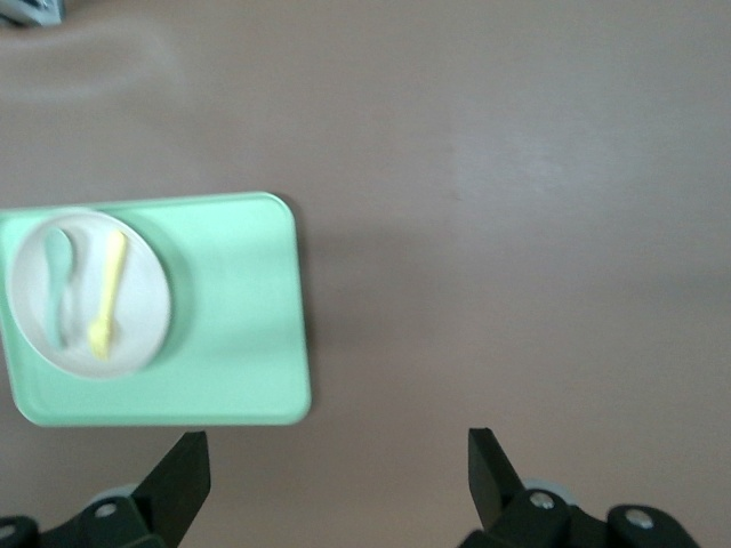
| depth to the spot at <685, 453> (cm) | 47 |
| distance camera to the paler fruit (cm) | not visible |
